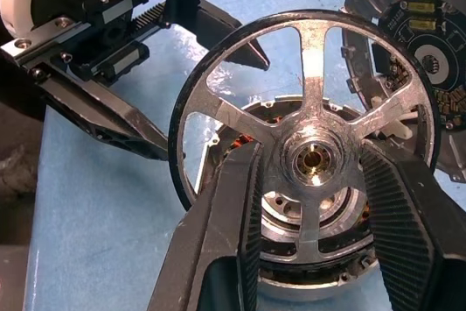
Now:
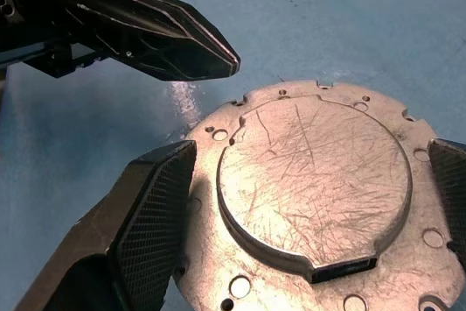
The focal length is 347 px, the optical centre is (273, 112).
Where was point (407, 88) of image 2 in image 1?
hidden
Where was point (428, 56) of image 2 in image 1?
hidden
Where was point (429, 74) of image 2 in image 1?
hidden
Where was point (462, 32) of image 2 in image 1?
hidden
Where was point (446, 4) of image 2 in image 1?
hidden
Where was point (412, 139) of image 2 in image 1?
hidden
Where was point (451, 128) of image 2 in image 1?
hidden
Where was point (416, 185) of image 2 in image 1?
hidden
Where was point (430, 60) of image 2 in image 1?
hidden
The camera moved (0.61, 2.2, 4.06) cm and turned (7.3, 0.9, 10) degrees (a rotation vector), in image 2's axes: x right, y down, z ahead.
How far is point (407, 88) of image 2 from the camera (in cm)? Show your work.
Match in image 1: hidden, so can't triangulate
Depth by eye: about 18.3 cm
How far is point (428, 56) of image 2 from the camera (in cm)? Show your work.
Match in image 1: hidden, so can't triangulate
Depth by eye: about 19.8 cm
